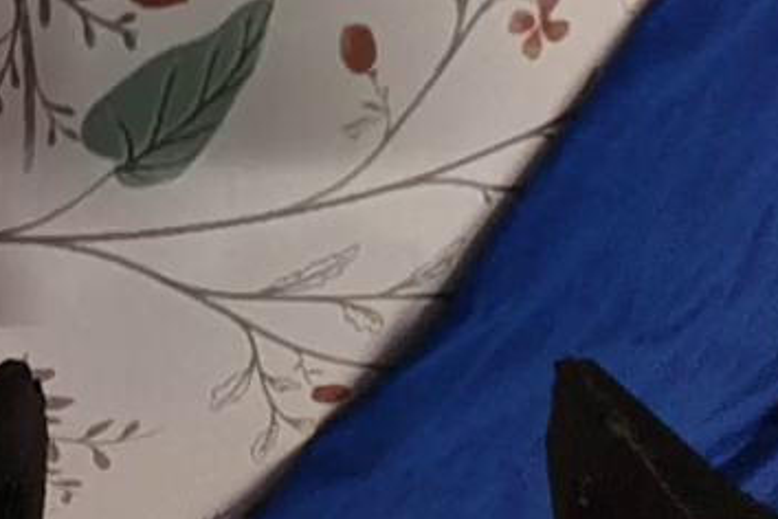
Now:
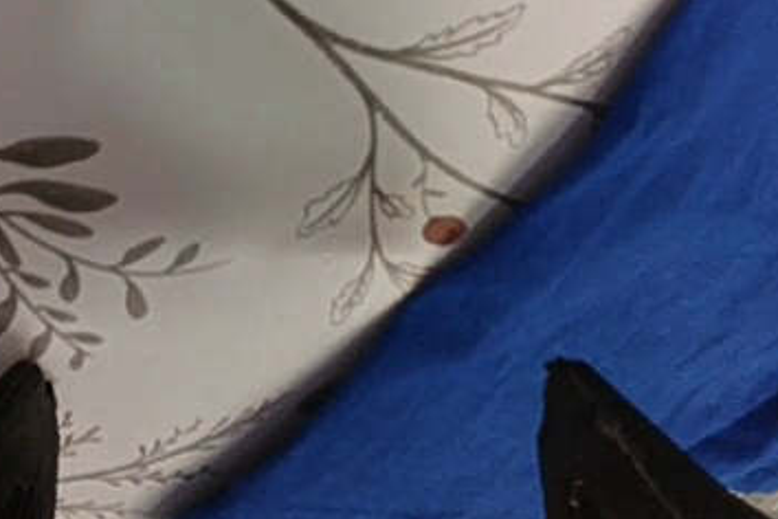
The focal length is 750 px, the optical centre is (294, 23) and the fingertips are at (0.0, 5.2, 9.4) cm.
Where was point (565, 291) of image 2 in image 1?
[449, 423]
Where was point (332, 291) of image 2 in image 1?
[249, 441]
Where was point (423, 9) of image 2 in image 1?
[272, 264]
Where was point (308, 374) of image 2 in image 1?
[245, 495]
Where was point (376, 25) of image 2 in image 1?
[238, 279]
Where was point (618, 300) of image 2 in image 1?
[511, 418]
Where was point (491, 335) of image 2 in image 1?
[386, 459]
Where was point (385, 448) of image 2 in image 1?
out of view
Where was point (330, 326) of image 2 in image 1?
[253, 463]
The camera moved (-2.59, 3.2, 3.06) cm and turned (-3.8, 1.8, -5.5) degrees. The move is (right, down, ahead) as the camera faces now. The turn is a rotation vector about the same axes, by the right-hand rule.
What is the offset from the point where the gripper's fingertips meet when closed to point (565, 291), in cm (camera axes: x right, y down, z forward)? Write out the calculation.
Same point in image 1: (449, 423)
Lens distortion: noticeable, but triangulation still works here
With the camera's turn undone = (449, 423) rotated by (3.8, -1.8, 5.5) degrees = (385, 371)
Shift in x = 385 − 565 = -180 px
Pixels from centre = 385 − 294 = 91 px
Depth = (focal length × move right − pixels from centre × move ahead) / shift = (750 × (-2.59) − 91 × 3.06) / (-180) = (-1942.5 − 278.46) / (-180) = -2220.96 / (-180) = 12.3 cm
Right of the camera ≈ 4.9 cm
Down from the camera ≈ 4.8 cm
From the fingertips = (right, down, depth) − fingertips = (4.9, 4.8, 12.3) − (0.0, 5.2, 9.4) = (4.9, -0.4, 2.9) cm
If I closed now, would that point be between the fingertips? no
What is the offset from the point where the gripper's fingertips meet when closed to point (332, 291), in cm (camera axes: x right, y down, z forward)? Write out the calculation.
Same point in image 1: (249, 441)
Lens distortion: too large to triangulate
Depth by eye ≈ 10.3 cm
Right of the camera = (x − centre x) × depth / focal length = (332 − 294) × 10.3 / 750 = 0.5 cm
Down from the camera = (y − centre y) × depth / focal length = (291 − 23) × 10.3 / 750 = 3.7 cm
From the fingertips = (right, down, depth) − fingertips = (0.5, 3.7, 10.3) − (0.0, 5.2, 9.4) = (0.5, -1.5, 0.9) cm
If I closed now, would that point be between the fingertips? maybe
